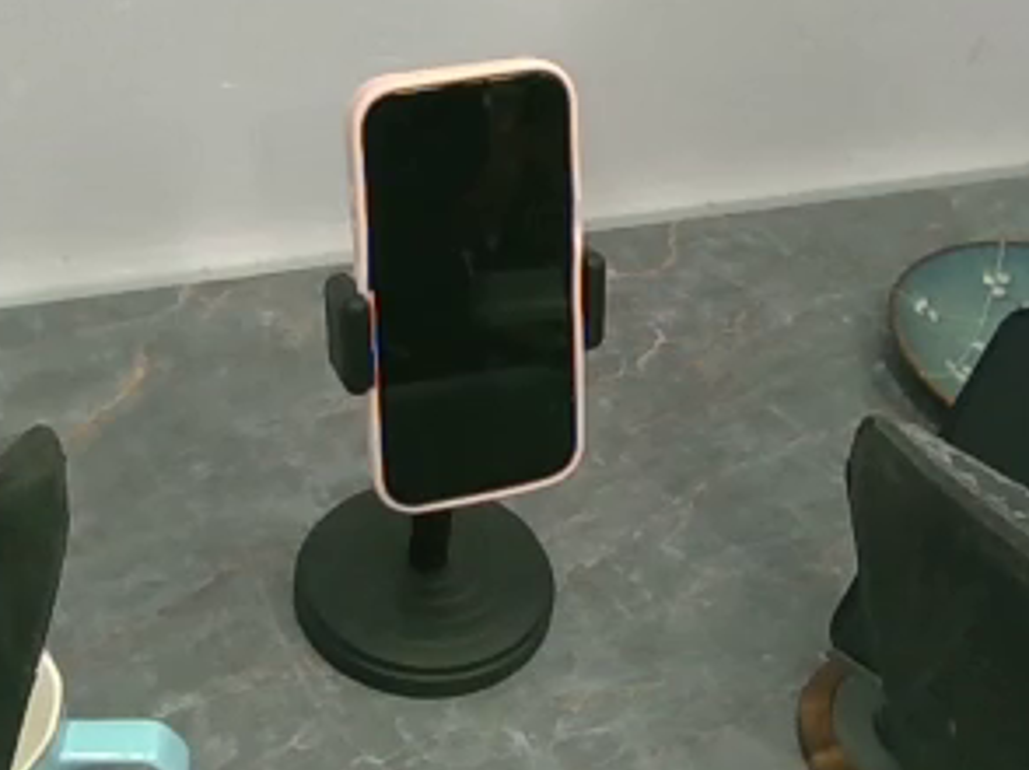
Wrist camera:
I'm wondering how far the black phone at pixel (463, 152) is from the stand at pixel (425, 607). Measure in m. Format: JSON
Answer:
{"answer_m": 0.221}
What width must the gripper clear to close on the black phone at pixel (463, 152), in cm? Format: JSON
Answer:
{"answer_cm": 7.3}
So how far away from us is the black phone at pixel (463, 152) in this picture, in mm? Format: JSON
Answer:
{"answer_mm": 432}
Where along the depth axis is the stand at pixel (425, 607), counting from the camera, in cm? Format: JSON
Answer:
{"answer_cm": 56.8}
